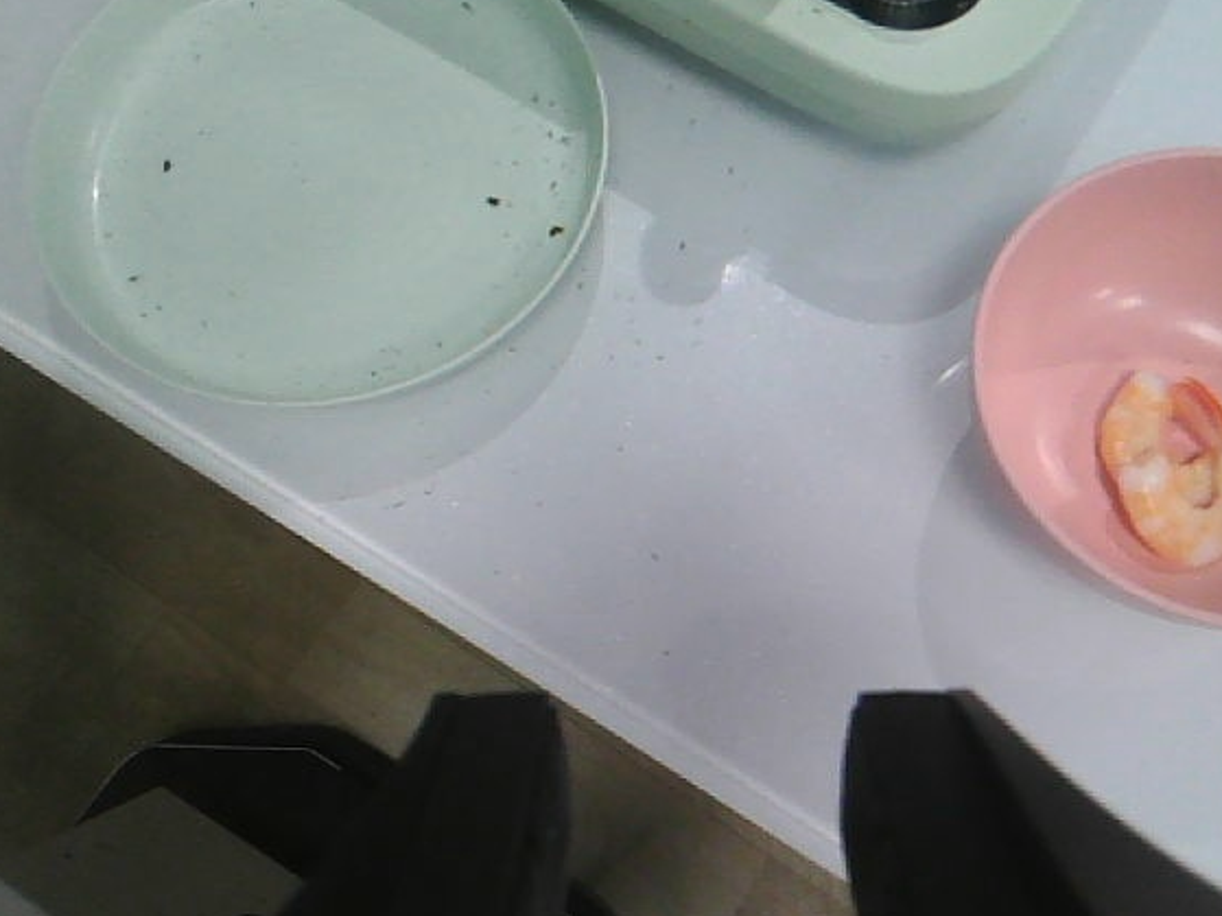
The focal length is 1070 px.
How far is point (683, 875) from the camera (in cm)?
102.7
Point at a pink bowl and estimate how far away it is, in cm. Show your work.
Position in the image: (1199, 263)
Opposite edges: (1180, 151), (1180, 613)
Apparent size = 613 − 151 = 462 px
Real size ≈ 12.8 cm
Depth = focal length × real size / apparent size = 1070 × 12.8 / 462 = 29.6 cm
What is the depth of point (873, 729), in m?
0.10
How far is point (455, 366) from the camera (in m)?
0.32
